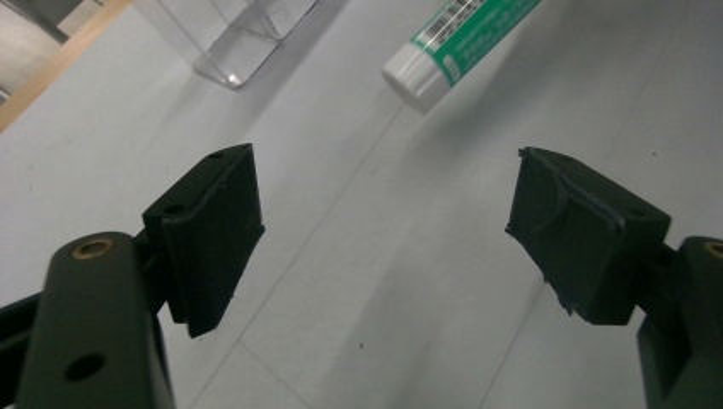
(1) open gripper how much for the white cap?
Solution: Approximately 2.4 cm.
